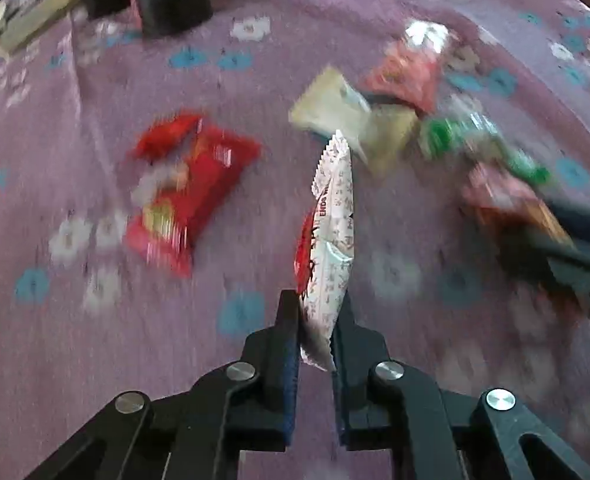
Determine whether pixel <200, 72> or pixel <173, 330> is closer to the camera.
Pixel <173, 330>
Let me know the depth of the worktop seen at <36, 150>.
17.6 cm
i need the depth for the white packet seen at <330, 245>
10.4 cm
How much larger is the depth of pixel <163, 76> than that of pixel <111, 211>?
4.1 cm
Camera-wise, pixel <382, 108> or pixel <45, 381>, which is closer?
Pixel <45, 381>
